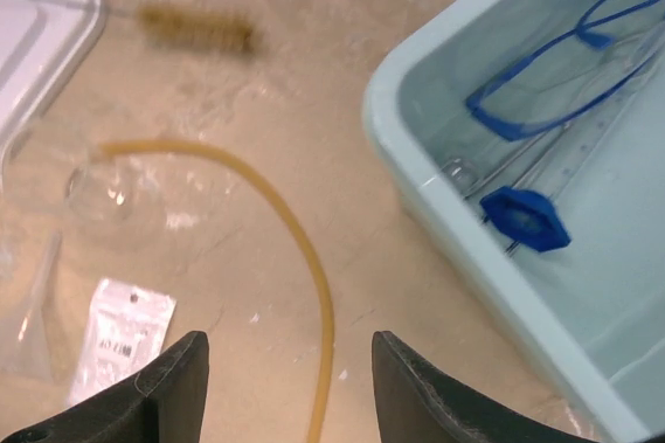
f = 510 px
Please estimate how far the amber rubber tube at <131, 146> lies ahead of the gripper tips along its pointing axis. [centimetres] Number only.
22.7
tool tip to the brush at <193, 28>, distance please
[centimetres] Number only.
30.6
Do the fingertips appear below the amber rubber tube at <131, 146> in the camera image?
yes
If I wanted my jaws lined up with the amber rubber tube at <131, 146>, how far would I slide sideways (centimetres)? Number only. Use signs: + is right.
-11.6
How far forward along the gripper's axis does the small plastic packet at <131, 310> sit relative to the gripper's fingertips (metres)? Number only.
0.129
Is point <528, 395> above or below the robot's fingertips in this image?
below
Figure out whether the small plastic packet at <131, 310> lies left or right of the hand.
left
